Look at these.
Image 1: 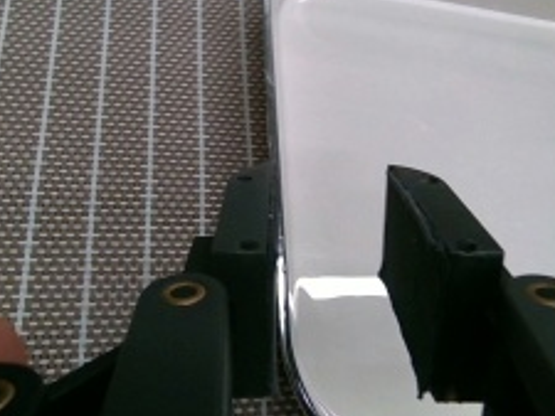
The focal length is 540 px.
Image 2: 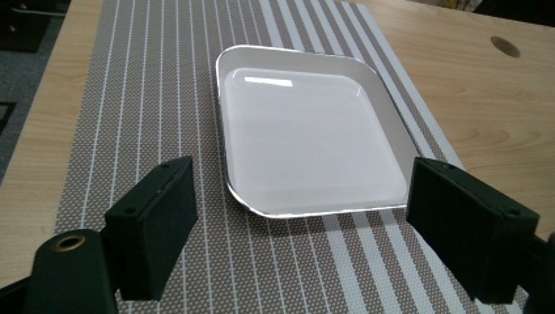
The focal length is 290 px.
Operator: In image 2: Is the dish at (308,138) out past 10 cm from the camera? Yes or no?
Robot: yes
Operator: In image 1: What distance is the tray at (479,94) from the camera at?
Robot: The camera is separated from the tray at (479,94) by 17.1 cm.
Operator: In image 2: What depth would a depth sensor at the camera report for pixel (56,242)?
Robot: Relative to the camera, pixel (56,242) sits at a depth of 6.1 cm.
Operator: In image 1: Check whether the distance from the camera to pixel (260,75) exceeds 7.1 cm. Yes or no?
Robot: yes
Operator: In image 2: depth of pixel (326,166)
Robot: Pixel (326,166) is at a depth of 21.3 cm.
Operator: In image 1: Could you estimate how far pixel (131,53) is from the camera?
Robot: Pixel (131,53) has a depth from the camera of 14.3 cm.
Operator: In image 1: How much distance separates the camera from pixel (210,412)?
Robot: The scene depth at pixel (210,412) is 5.2 cm.
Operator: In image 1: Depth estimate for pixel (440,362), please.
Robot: Pixel (440,362) sits 8.0 cm from the camera.
